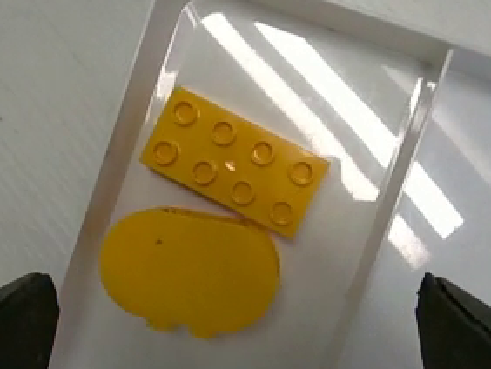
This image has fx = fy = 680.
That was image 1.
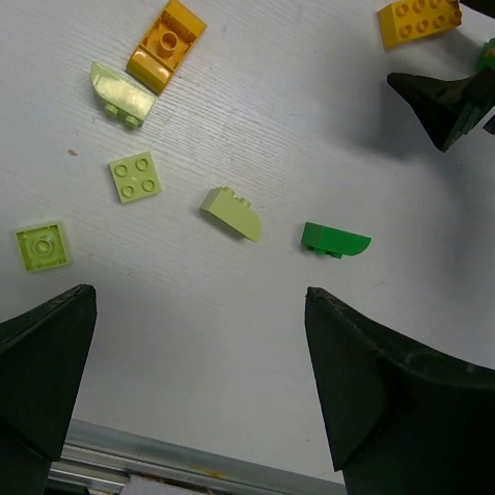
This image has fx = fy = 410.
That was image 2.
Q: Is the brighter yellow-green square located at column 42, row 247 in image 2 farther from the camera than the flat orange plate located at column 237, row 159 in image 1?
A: Yep.
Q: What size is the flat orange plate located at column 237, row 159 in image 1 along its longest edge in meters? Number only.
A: 0.064
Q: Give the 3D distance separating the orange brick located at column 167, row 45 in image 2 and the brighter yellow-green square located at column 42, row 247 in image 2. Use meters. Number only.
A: 0.176
